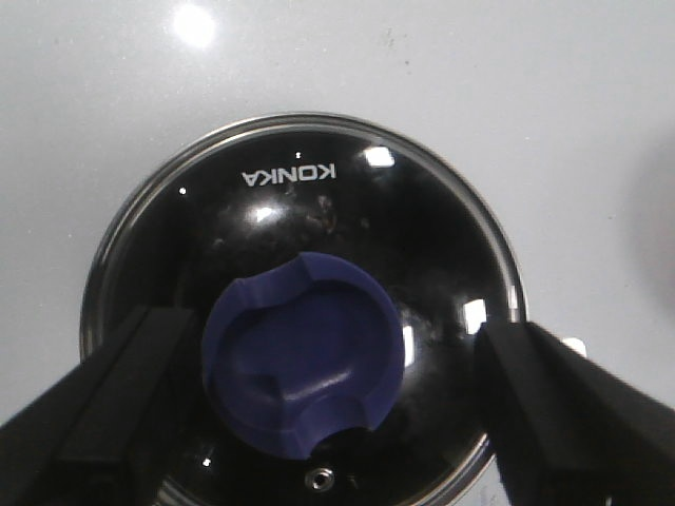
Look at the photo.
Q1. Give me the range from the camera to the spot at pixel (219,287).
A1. Approximately 191 millimetres.

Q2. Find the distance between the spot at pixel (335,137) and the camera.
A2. Approximately 204 millimetres.

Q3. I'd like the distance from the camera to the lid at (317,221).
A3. Approximately 196 millimetres.

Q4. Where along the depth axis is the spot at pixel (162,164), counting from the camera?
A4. Approximately 207 millimetres.

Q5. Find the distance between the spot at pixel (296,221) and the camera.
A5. Approximately 195 millimetres.

